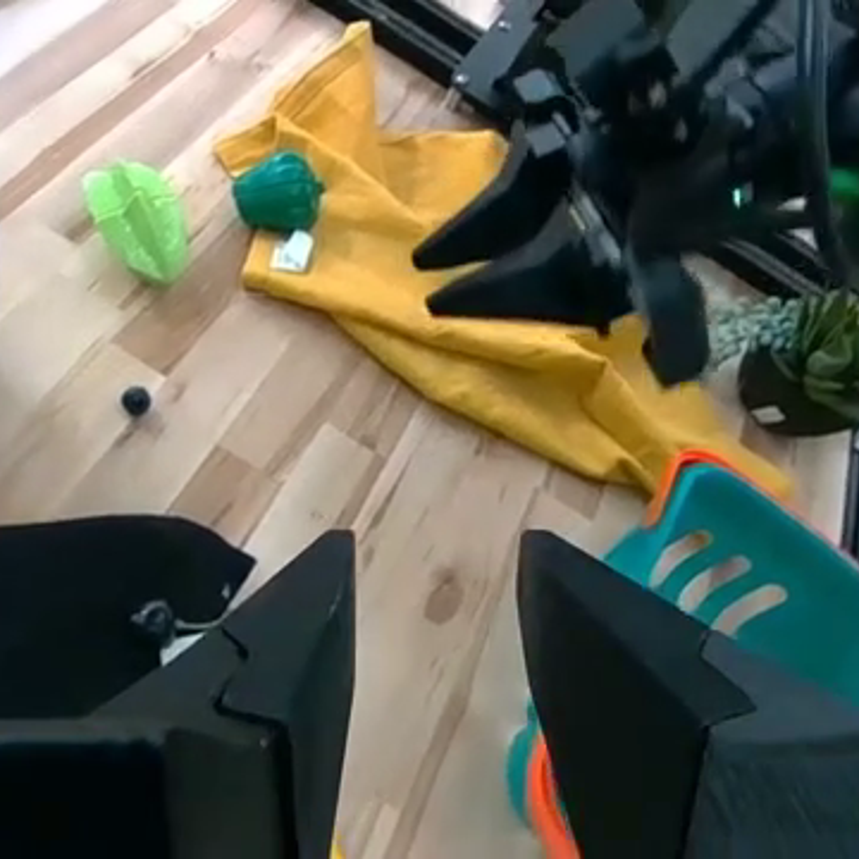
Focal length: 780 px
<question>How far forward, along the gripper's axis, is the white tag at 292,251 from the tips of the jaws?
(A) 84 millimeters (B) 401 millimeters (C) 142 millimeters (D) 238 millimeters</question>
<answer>(B) 401 millimeters</answer>
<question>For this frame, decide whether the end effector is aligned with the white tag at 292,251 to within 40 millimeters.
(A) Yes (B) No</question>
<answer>(B) No</answer>
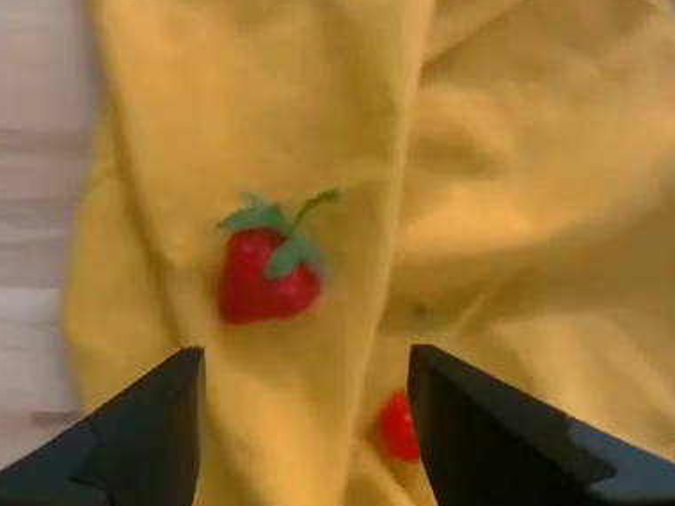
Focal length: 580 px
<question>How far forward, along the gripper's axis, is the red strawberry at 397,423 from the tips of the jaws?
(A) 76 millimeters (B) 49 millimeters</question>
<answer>(A) 76 millimeters</answer>
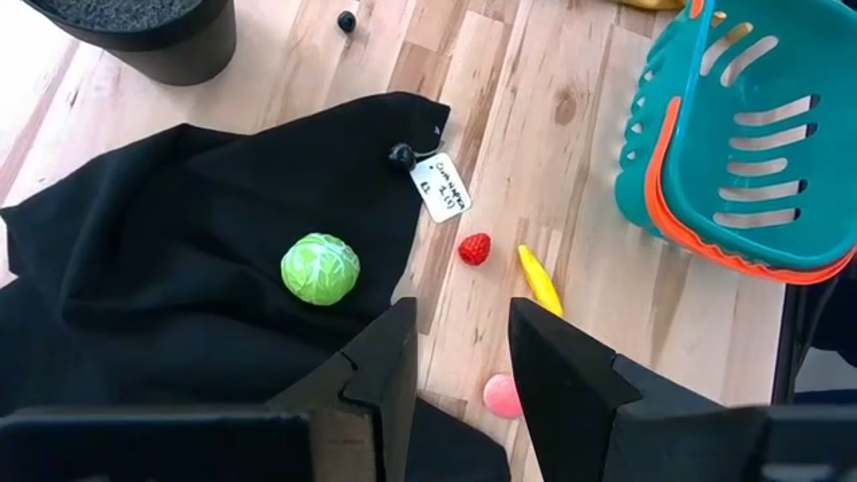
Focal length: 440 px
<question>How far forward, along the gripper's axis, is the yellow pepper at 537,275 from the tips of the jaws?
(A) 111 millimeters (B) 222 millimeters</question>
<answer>(B) 222 millimeters</answer>
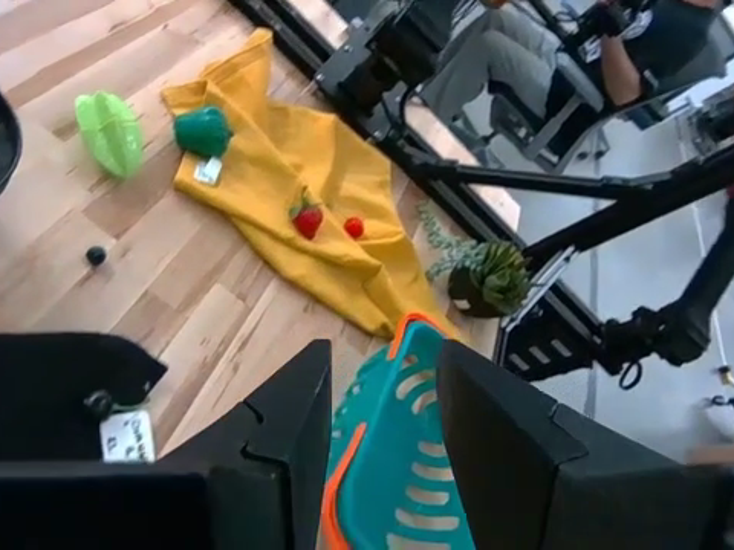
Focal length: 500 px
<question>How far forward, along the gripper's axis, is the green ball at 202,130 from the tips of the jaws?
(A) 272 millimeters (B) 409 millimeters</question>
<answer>(B) 409 millimeters</answer>
